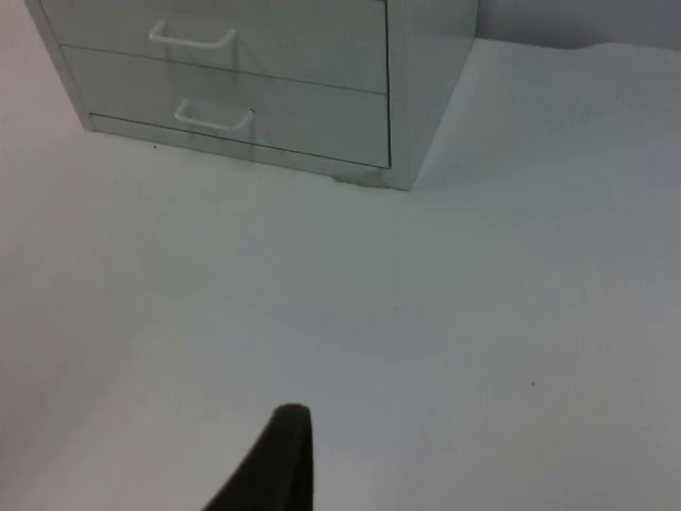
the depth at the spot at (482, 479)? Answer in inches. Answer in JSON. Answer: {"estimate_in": 16}
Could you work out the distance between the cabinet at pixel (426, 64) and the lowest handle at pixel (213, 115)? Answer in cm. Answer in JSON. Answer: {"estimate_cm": 19}
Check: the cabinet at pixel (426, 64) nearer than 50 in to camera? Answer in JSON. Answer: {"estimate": true}
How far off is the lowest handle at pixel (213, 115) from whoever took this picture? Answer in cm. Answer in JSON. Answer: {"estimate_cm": 58}
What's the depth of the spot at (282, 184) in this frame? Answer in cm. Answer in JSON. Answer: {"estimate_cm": 59}
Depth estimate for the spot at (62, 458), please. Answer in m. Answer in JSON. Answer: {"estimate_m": 0.43}
